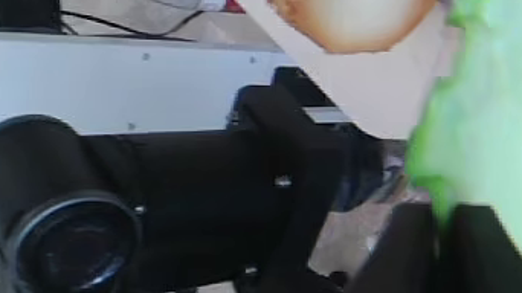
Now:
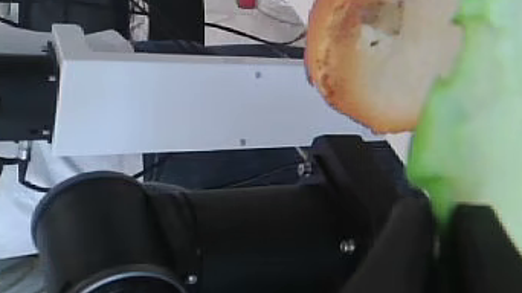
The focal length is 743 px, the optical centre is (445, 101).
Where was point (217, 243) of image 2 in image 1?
[159, 179]
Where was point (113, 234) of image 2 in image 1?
[57, 171]
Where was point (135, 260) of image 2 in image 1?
[86, 187]
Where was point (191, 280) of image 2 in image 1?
[139, 210]
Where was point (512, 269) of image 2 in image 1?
on the gripper
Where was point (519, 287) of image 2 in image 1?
on the gripper
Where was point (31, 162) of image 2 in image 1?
out of view
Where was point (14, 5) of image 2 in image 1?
out of view
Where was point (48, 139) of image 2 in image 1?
out of view
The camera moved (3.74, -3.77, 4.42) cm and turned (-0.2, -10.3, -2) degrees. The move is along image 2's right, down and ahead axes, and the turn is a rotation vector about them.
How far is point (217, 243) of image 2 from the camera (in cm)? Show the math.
In image 1: (159, 179)
Lens distortion: small
Corrected for the turn = (159, 179) rotated by (0.2, 10.3, 2) degrees = (302, 165)
Disparity in x = 302 - 217 = 85 px
Pixels from centre = 302 - 445 = -143 px
Depth = (focal length · move right - pixels from centre · move ahead) / disparity = (743 · 3.74 - (-143) · 4.42) / 85 = (2778.82 - (-632.06)) / 85 = 3410.88 / 85 = 40.1 cm
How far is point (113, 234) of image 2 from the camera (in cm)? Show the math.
In image 1: (57, 171)
Lens distortion: small
Corrected for the turn = (57, 171) rotated by (0.2, 10.3, 2) degrees = (212, 153)
Disparity in x = 212 - 113 = 99 px
Pixels from centre = 212 - 445 = -233 px
Depth = (focal length · move right - pixels from centre · move ahead) / disparity = (743 · 3.74 - (-233) · 4.42) / 99 = (2778.82 - (-1029.86)) / 99 = 3808.68 / 99 = 38.5 cm
